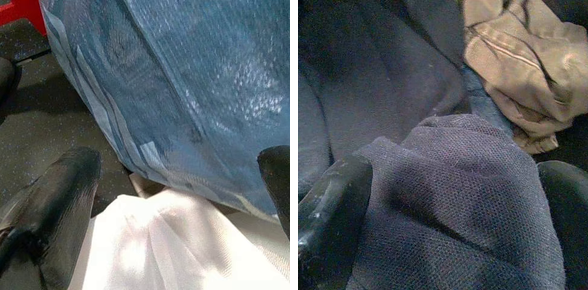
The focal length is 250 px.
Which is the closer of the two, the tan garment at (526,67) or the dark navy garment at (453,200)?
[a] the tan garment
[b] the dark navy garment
[b]

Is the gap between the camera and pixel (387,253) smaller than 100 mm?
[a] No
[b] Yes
[b]

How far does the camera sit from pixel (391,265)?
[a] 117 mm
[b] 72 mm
[b]

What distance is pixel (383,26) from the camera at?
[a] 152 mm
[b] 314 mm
[a]

